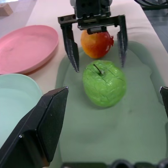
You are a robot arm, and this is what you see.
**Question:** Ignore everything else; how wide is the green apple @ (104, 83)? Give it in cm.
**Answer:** around 7.3 centimetres

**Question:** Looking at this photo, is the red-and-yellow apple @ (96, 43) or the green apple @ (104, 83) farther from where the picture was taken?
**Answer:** the red-and-yellow apple

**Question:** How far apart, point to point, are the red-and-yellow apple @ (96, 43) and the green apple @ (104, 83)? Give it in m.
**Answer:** around 0.117 metres

